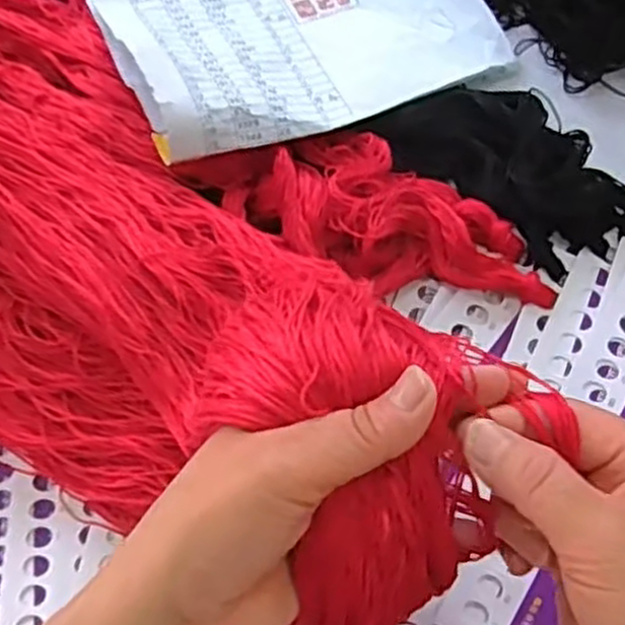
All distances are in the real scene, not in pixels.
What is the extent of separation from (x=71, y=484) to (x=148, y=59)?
0.210m

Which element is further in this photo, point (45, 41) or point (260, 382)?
point (45, 41)

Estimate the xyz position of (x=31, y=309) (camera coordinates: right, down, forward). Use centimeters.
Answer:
(-13.1, -0.1, 39.5)

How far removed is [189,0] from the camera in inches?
17.57

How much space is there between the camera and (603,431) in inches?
9.70

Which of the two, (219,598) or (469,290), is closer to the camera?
(219,598)

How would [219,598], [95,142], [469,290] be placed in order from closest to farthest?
[219,598] < [469,290] < [95,142]

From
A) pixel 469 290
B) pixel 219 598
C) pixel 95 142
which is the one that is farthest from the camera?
pixel 95 142

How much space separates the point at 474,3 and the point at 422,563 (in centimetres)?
33.6

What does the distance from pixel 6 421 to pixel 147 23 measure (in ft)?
0.705

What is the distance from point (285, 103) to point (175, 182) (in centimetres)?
7.0

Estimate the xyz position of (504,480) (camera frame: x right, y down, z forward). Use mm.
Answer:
(59, 51, 231)

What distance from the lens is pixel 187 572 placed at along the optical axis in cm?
22.3

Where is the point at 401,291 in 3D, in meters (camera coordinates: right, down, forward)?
(0.048, -0.011, 0.410)

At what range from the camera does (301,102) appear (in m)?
0.418

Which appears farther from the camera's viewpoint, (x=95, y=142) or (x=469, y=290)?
(x=95, y=142)

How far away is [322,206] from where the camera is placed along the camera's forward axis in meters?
0.402

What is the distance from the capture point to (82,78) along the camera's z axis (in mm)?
459

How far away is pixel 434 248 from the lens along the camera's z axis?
15.65 inches

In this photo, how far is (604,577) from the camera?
0.701ft

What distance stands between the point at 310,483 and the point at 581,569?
0.083m

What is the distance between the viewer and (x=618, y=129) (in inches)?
16.72

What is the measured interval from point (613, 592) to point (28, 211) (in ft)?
1.040
